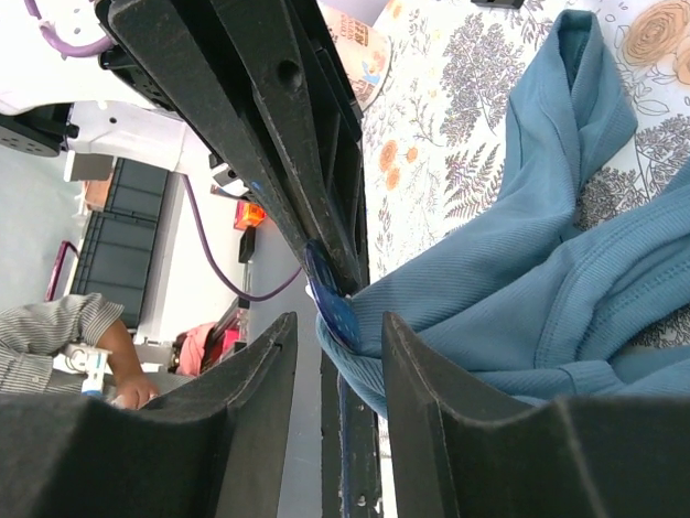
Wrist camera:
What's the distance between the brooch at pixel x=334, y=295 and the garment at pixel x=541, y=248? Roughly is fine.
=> about 13 cm
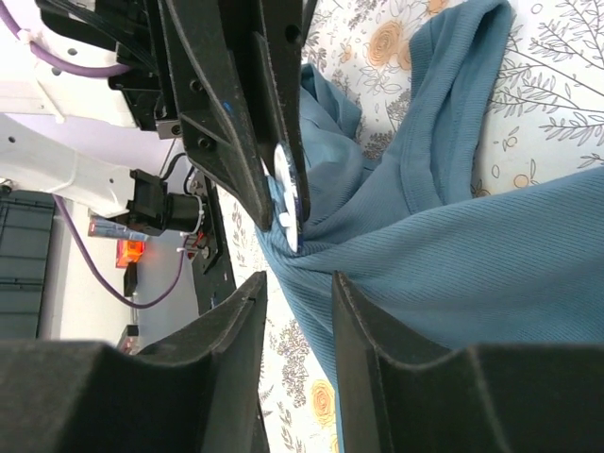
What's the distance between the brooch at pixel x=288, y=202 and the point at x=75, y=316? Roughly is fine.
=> about 254 cm
